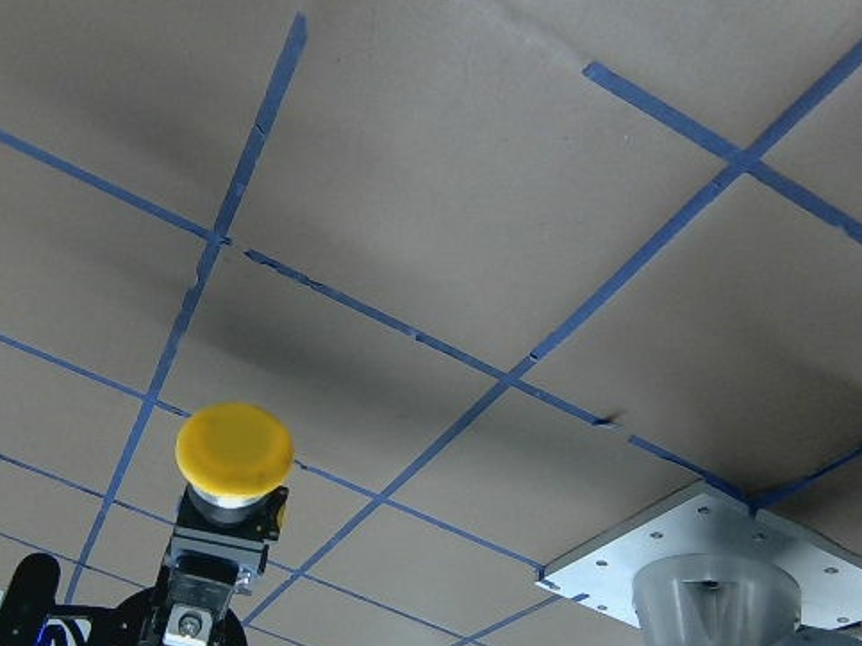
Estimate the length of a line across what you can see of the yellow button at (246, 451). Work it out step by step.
Physical size ≈ 6.4 cm
Endpoints: (175, 451), (293, 451)
Size in the image = 293 - 175 = 118 px
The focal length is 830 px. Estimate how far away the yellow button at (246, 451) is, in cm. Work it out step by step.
Depth = focal length × physical size / size in the image = 830 × 6.4 / 118 = 45.0 cm
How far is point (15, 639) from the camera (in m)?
0.44
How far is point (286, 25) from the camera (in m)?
0.44
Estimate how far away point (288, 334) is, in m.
0.64
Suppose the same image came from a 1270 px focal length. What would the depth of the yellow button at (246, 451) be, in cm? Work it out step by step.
Depth = focal length × physical size / size in the image = 1270 × 6.4 / 118 = 68.9 cm
